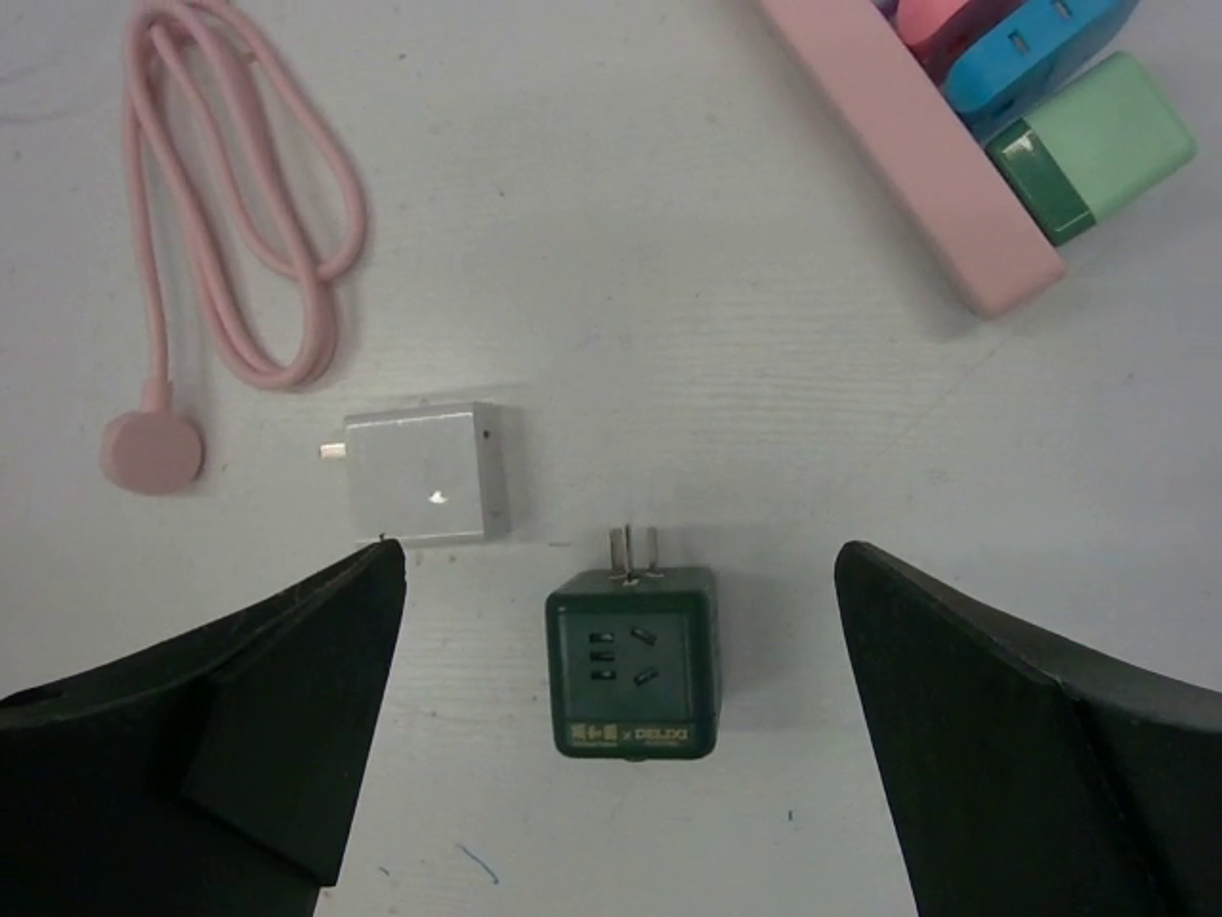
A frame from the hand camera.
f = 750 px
Would moving the plug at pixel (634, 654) rightward in the camera view bring it horizontally closer to the white adapter?
=> no
Is it untrue that the plug is not right of the white adapter?
=> yes
